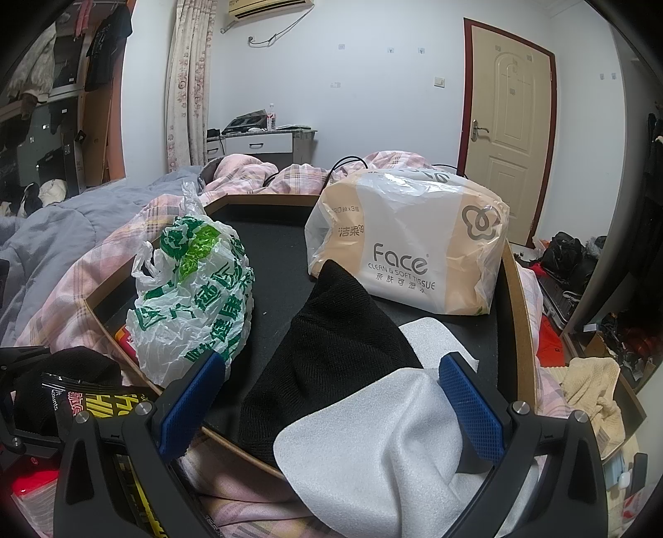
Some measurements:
Q: Camera distance of the spot at pixel x=464, y=350? Measure in mm.
A: It's roughly 125 mm from the lens.
Q: How far into the scene is the spot at pixel x=470, y=149, counting from the camera? Measure in mm.
A: Maybe 1673 mm.
Q: quick check: the spot at pixel x=191, y=159 or the spot at pixel x=324, y=340 closer to cam?
A: Should be the spot at pixel x=324, y=340.
Q: Which is closer to where the photo was taken from, the spot at pixel x=216, y=410 or the spot at pixel x=210, y=487?
A: The spot at pixel x=210, y=487 is closer to the camera.
Q: please estimate depth for the spot at pixel x=441, y=403
Measure in mm.
A: It's roughly 88 mm from the lens.
Q: Please compute the straight-line distance between the spot at pixel x=324, y=340 and the spot at pixel x=464, y=350. Measure in mm.
A: It comes to 78 mm.
